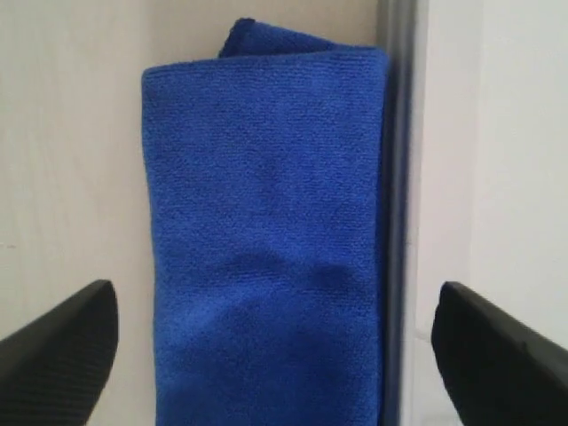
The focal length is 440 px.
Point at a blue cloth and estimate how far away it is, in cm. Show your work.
Pixel: (261, 135)
Edge pixels: (152, 222), (376, 222)
Apparent span = 376 − 152 = 224 px
Real span ≈ 7.9 cm
Distance = focal length × real span / apparent span = 440 × 7.9 / 224 = 15.5 cm
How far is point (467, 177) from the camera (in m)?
0.185
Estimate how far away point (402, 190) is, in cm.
16.5
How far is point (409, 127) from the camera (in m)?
0.164
